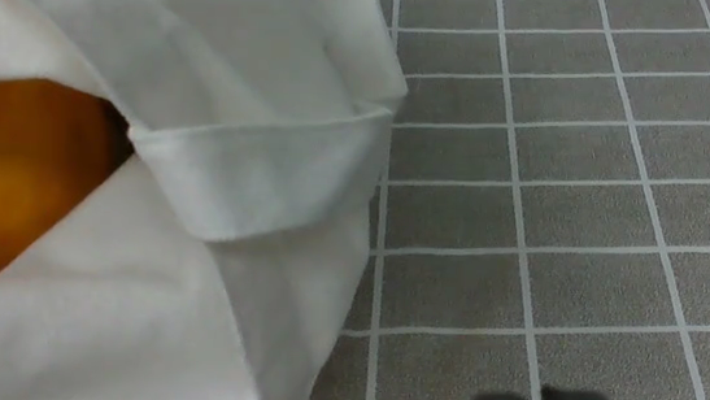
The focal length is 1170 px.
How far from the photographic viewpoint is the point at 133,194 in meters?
0.302

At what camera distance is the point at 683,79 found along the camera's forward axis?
50.5 cm

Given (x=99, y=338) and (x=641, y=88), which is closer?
(x=99, y=338)

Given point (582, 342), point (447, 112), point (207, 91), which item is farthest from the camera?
point (447, 112)

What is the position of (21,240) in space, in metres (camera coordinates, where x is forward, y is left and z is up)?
(0.348, 0.093, -0.011)

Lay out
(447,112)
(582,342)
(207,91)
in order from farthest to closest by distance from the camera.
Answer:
(447,112), (582,342), (207,91)

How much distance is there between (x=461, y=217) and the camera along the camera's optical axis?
429mm

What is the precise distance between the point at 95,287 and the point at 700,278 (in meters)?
0.203

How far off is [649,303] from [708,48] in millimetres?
189

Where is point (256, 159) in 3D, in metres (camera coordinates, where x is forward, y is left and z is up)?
(0.282, 0.023, 0.010)

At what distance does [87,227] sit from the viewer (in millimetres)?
302

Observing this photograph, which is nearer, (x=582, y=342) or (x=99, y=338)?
(x=99, y=338)

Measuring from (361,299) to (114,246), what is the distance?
0.115m

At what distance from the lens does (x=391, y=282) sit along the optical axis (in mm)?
401

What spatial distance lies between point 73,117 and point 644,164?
217 millimetres

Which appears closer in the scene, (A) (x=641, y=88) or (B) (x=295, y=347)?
(B) (x=295, y=347)

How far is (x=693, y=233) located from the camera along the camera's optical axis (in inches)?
16.26

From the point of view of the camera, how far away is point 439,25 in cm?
55.7

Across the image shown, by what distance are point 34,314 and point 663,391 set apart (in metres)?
0.180

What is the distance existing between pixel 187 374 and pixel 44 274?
0.043m

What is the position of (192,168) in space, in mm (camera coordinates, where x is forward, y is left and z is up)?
(263, 35, 7)

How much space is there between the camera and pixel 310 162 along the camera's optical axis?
30.1cm

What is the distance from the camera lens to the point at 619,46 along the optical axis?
533 millimetres
